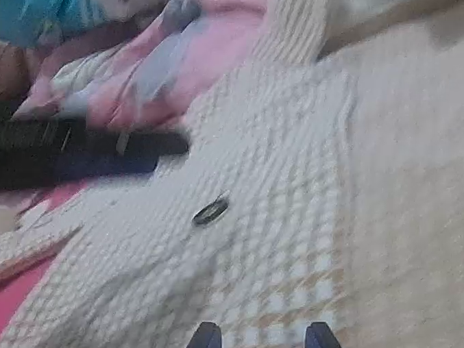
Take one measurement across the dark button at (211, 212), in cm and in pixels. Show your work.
True span: about 2.9 cm
Edges: (193, 226), (229, 199)
Apparent span = sqrt((229 - 193)^2 + (226 - 199)^2) = 45 px
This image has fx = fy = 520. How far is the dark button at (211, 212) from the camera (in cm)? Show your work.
Depth = focal length * true span / apparent span = 520 * 2.9 / 45 = 33.5 cm
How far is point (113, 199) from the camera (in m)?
0.510
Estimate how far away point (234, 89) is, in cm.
55.4
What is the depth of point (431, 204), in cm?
20.7
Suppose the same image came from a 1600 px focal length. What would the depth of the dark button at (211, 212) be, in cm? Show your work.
Depth = focal length * true span / apparent span = 1600 * 2.9 / 45 = 103.1 cm
